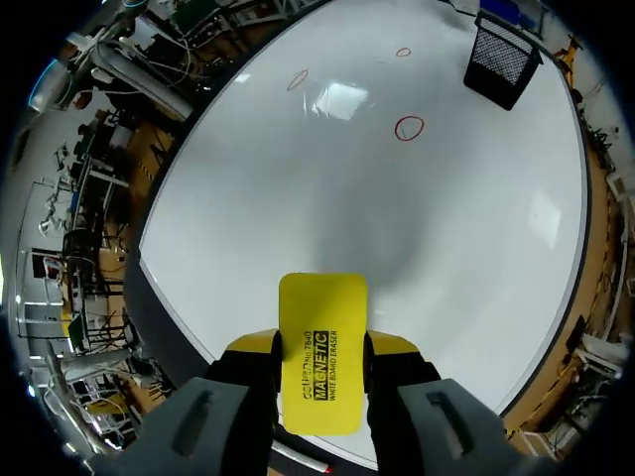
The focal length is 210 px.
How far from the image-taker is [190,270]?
230 millimetres

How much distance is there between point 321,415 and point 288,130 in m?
0.255

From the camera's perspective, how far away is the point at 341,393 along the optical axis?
0.086m

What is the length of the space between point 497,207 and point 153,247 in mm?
463

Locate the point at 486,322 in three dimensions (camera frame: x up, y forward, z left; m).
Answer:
(-0.073, 0.136, -0.149)

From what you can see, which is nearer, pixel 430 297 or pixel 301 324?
pixel 301 324

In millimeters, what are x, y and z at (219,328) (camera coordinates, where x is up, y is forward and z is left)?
(-101, 209, 120)

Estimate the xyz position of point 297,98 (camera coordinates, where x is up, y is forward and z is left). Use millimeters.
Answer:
(178, 214, 31)

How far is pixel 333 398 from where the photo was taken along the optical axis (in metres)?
0.085

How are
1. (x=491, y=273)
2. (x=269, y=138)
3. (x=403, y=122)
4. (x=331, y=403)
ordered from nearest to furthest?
(x=331, y=403) < (x=491, y=273) < (x=403, y=122) < (x=269, y=138)

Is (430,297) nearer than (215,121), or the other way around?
(430,297)

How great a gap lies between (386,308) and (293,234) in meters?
0.107

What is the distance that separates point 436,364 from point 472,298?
6.7 cm

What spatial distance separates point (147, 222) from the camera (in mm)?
280

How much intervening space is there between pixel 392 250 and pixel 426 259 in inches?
1.20

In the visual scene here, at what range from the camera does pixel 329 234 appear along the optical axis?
18.5cm

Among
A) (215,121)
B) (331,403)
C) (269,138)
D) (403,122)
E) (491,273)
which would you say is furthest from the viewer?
(215,121)

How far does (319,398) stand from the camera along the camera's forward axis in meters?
0.085

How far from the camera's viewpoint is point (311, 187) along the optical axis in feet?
0.637

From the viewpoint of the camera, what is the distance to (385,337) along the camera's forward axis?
0.290 ft

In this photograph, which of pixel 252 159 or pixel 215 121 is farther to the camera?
pixel 215 121

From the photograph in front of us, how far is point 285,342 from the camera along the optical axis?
0.093m

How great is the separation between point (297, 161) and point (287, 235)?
0.077 m
